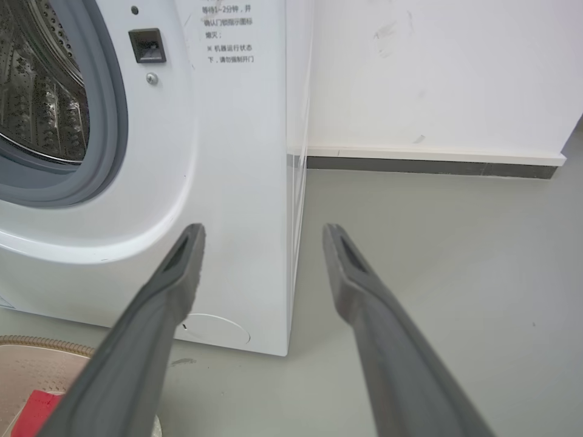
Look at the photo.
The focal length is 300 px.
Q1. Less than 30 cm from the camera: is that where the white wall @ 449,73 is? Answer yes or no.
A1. no

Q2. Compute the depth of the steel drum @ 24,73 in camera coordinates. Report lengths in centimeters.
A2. 52.4 cm

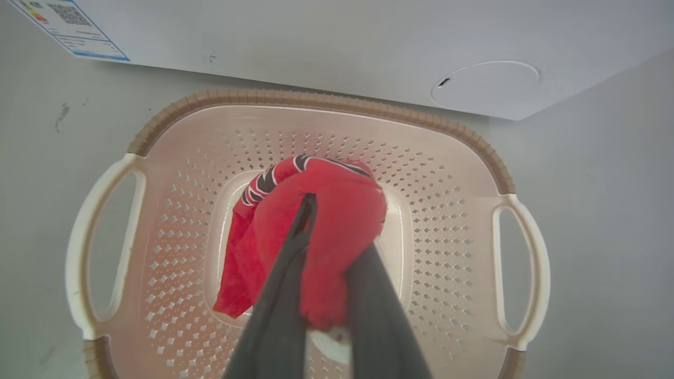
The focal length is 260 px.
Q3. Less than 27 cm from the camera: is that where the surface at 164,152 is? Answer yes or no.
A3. yes

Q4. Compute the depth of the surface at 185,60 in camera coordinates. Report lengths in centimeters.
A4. 31.2 cm

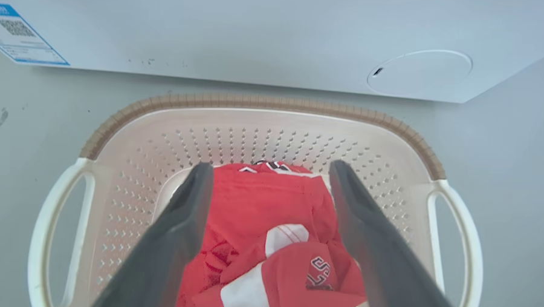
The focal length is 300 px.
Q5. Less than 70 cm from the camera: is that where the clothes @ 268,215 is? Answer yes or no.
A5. yes

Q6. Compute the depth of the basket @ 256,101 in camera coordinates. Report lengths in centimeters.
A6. 25.9 cm

